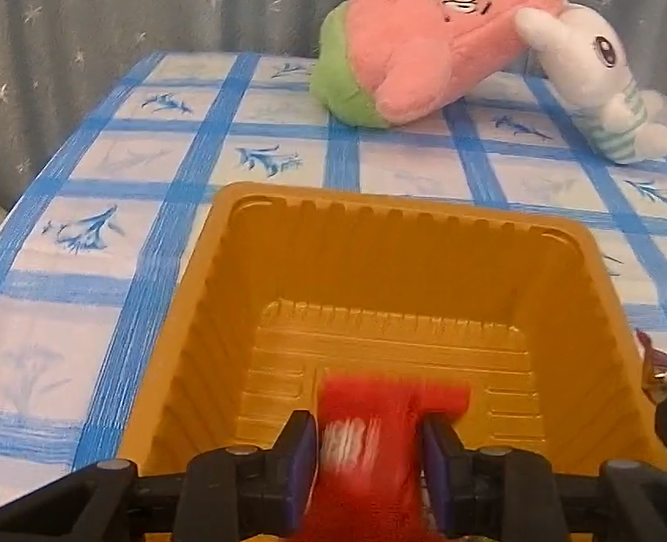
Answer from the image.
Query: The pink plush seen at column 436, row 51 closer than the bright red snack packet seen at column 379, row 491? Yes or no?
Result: No
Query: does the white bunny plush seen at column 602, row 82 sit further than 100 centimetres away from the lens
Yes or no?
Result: No
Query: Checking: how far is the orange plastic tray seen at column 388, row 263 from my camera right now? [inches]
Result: 13.2 inches
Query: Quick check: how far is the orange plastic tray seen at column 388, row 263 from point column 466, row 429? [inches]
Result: 4.1 inches
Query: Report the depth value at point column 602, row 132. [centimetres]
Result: 50.3 centimetres
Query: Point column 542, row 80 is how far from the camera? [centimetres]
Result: 68.2 centimetres
